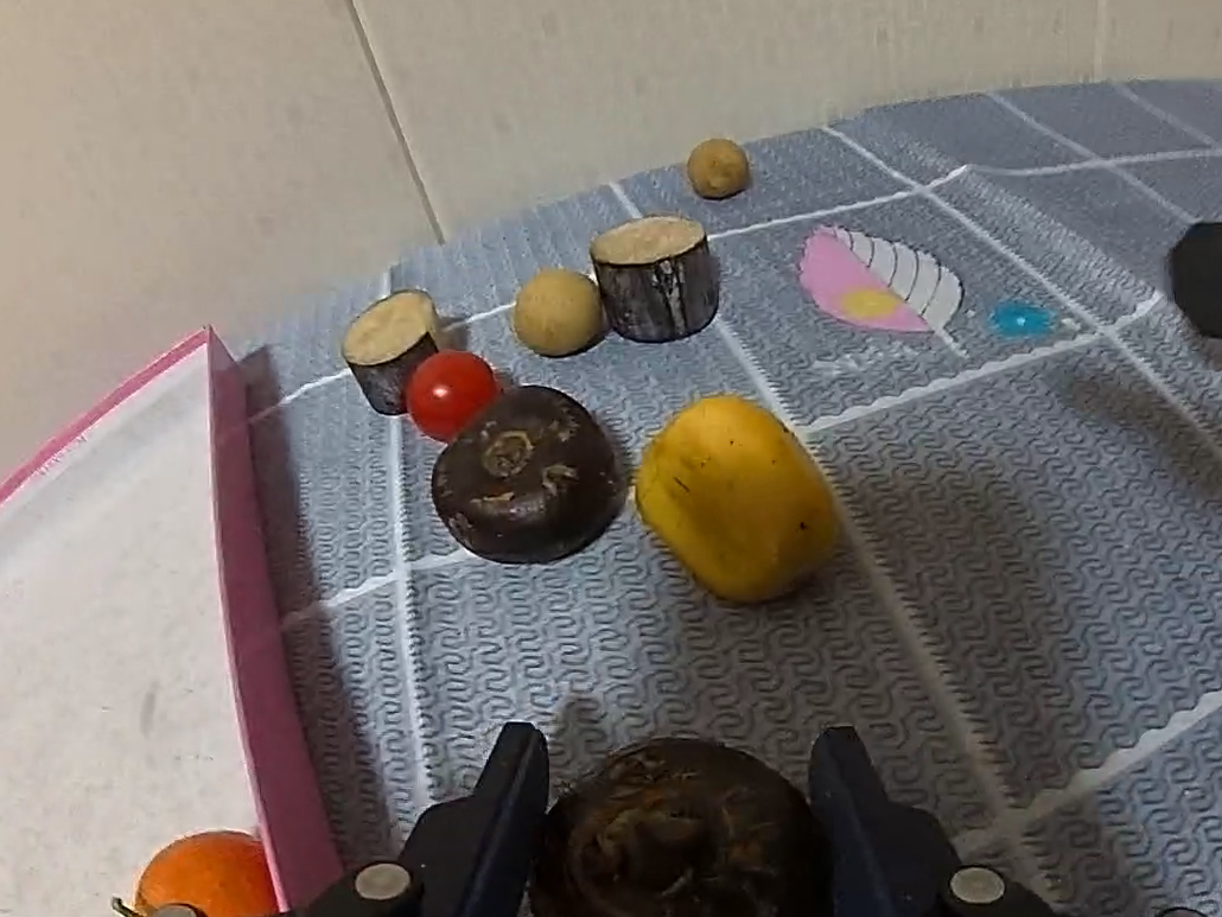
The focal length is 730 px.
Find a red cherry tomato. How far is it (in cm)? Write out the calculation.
Pixel: (449, 393)
Opposite edges: (414, 424), (478, 357)
Apparent span = sqrt((478 - 414)**2 + (424 - 357)**2) = 93 px
Real span ~ 2.5 cm
Distance from the camera = focal length * real span / apparent span = 730 * 2.5 / 93 = 19.6 cm
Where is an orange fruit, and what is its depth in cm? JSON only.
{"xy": [209, 877], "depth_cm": 9.6}
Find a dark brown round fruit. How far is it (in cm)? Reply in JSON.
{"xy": [678, 883], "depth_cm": 9.3}
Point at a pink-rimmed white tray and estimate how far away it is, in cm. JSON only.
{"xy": [90, 628], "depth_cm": 18.7}
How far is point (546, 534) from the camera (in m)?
0.157
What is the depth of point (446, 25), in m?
0.225
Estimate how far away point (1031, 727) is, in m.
0.126
